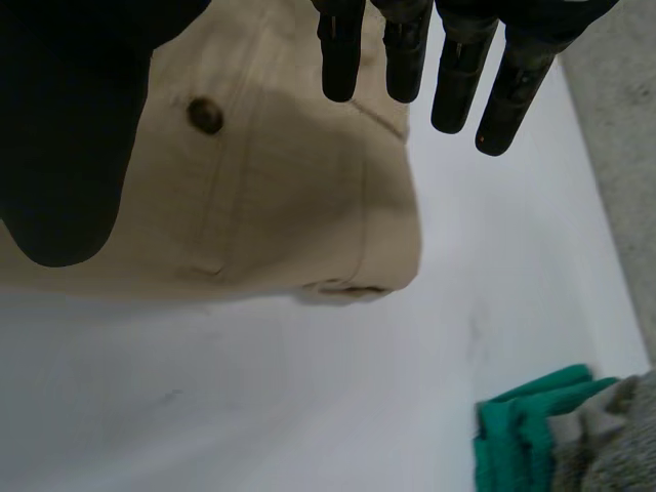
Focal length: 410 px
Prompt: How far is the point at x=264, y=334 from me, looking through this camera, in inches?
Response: The point at x=264, y=334 lies at roughly 7.3 inches from the camera.

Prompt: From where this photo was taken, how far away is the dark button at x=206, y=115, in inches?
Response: The estimated depth of the dark button at x=206, y=115 from the camera is 7.3 inches.

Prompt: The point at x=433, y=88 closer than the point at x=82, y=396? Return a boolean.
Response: false

